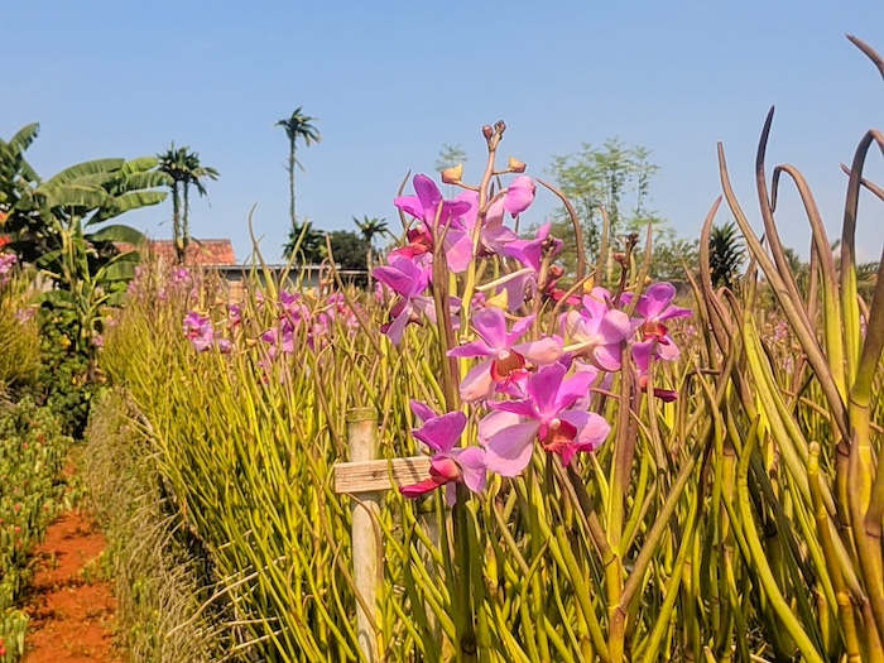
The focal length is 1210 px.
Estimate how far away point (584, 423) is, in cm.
92.3
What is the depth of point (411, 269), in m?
1.041
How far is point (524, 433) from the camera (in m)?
0.921
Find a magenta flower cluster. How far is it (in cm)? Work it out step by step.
Location: (510, 342)
Endpoints: (424, 176), (576, 453)
Span in pixels = √((576 - 424)² + (453 - 176)²) = 316 px
Actual span ≈ 25.6 cm
Depth = focal length × actual span / span in pixels = 1210 × 25.6 / 316 = 98.0 cm
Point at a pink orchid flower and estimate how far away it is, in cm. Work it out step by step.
Location: (544, 422)
Endpoints: (485, 456), (594, 376)
Span in pixels = √((594 - 485)² + (456 - 376)²) = 135 px
Actual span ≈ 10.3 cm
Depth = focal length × actual span / span in pixels = 1210 × 10.3 / 135 = 92.3 cm
